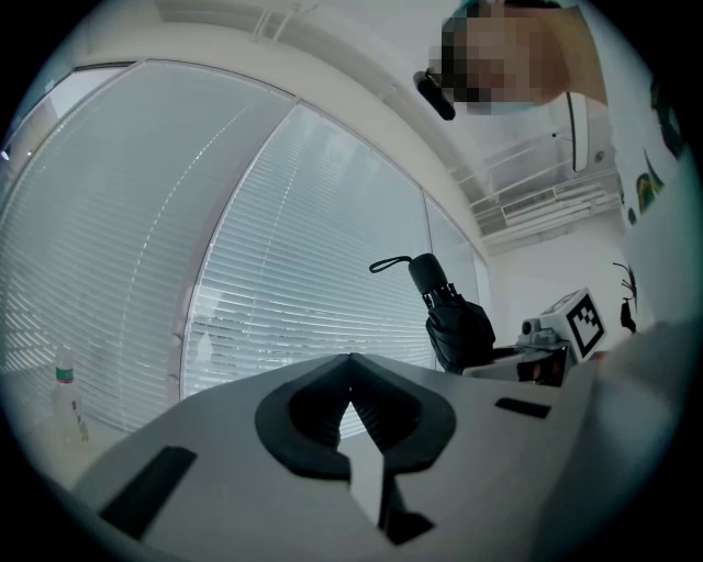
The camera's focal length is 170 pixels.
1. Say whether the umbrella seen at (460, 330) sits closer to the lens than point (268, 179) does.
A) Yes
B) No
A)
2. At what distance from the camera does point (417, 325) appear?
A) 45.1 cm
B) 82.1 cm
B)
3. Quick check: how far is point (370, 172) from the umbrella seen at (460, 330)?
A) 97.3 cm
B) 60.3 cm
A)
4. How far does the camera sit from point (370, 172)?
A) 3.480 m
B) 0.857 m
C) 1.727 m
B)
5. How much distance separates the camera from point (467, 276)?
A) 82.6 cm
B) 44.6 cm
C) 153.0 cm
C)
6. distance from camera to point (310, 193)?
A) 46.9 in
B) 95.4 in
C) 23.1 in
C)
